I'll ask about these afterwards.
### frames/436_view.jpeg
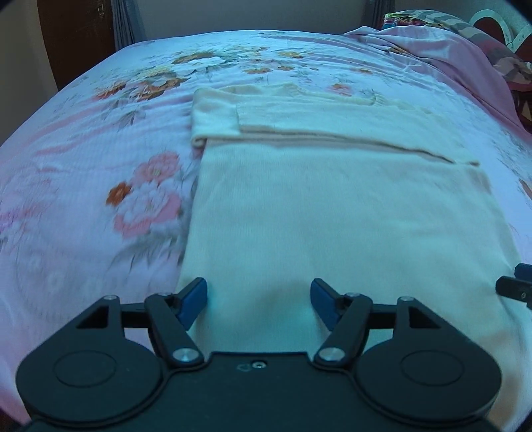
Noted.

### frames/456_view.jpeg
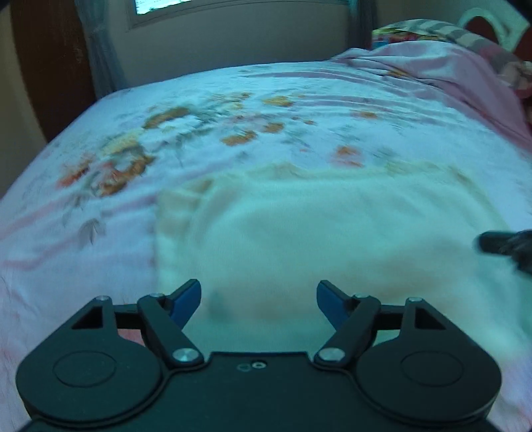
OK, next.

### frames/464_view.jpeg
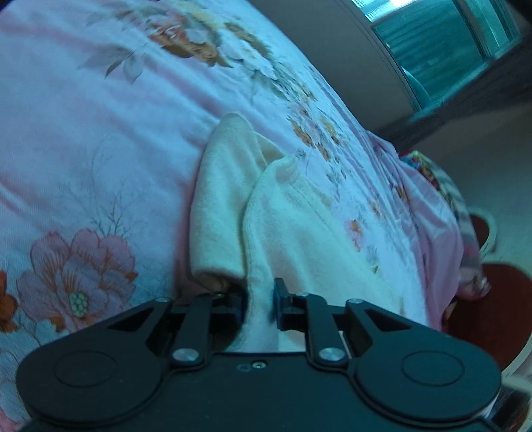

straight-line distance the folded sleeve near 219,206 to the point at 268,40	61.2 centimeters.
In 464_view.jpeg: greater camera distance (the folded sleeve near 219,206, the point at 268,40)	The point at 268,40.
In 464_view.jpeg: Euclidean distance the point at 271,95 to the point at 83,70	26.1 centimeters.
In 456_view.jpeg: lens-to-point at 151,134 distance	45.7 centimeters.
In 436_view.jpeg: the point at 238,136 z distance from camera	26.2 centimeters.
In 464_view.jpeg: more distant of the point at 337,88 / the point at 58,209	The point at 337,88.
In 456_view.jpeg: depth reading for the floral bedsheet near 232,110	49.0 centimeters.
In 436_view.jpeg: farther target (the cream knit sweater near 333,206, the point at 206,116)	The point at 206,116.
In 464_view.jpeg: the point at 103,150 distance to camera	11.8 centimeters.
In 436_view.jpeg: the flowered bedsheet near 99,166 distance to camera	26.2 centimeters.
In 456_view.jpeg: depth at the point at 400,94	54.3 centimeters.
